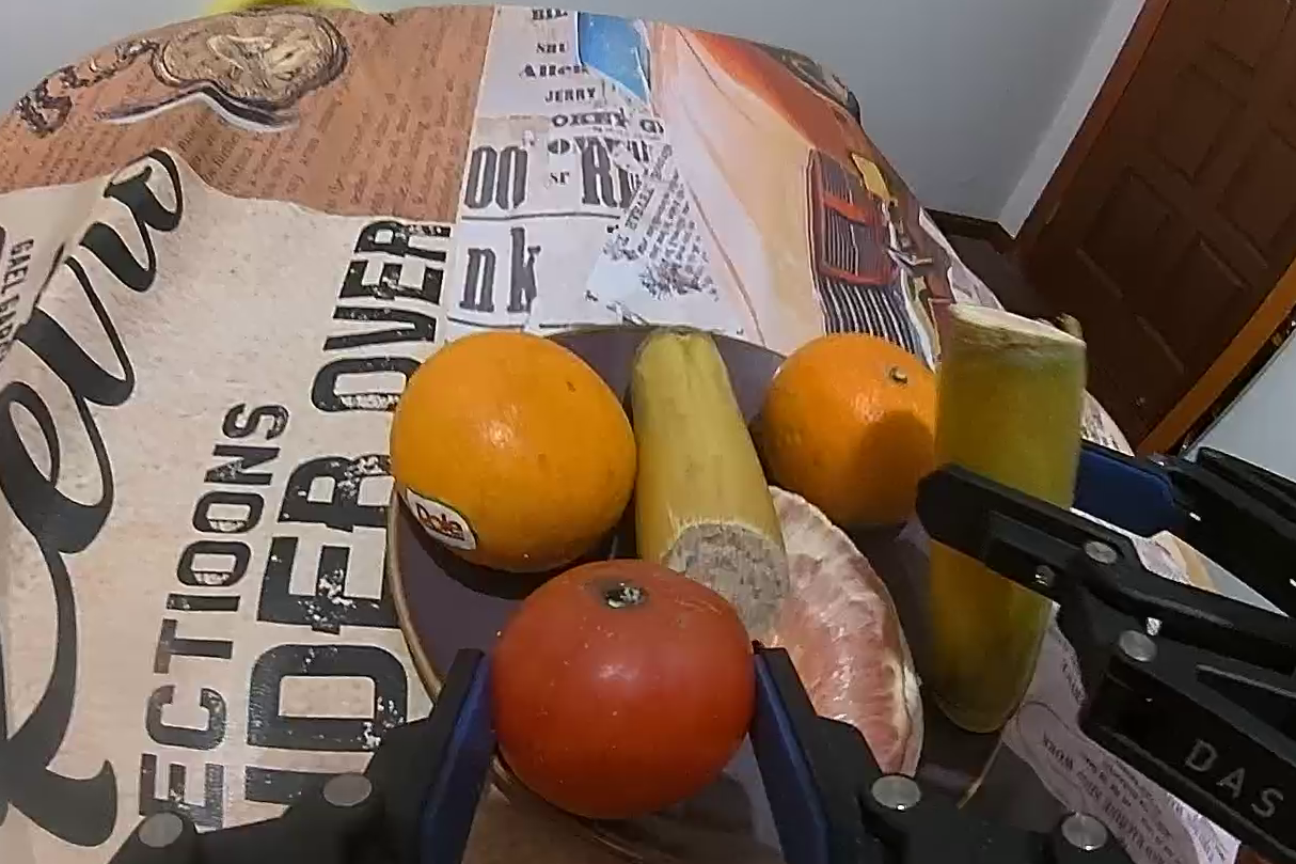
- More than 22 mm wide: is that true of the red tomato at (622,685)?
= Yes.
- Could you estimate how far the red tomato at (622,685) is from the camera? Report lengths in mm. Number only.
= 99
